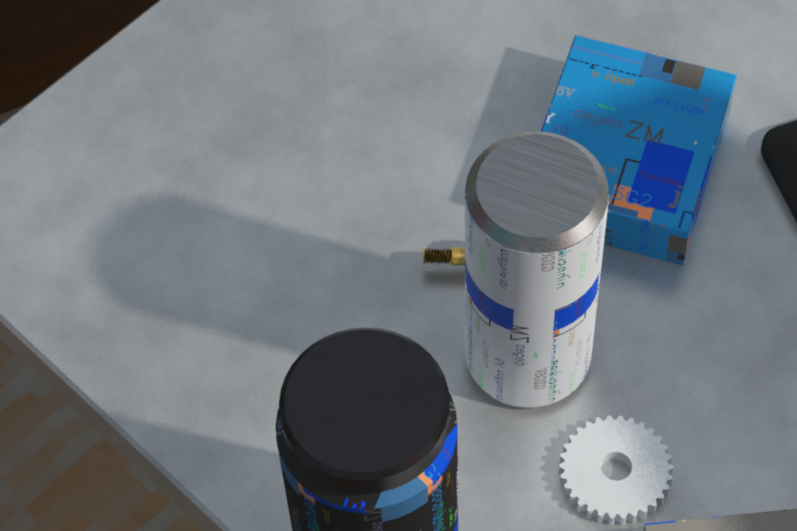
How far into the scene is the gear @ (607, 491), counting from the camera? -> 85.5 cm
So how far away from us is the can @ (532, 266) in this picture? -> 77.9 cm
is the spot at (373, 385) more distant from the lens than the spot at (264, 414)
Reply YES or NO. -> NO
